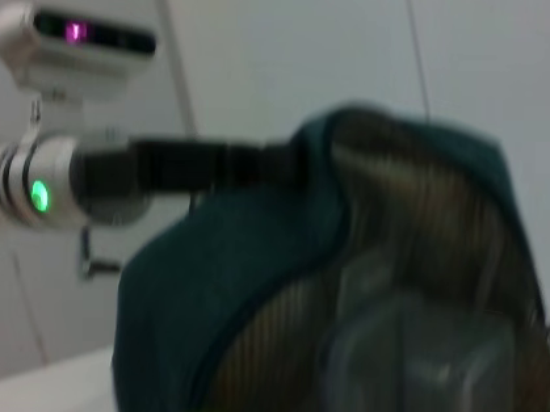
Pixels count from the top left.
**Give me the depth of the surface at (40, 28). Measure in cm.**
44.5cm.

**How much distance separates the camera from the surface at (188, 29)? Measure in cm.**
127.7cm.

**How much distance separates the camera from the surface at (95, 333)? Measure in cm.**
140.3cm.

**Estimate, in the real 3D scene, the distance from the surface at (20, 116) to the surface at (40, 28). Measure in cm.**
91.5cm.

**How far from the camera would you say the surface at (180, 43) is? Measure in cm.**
133.0cm.

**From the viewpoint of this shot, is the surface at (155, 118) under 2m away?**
Yes.

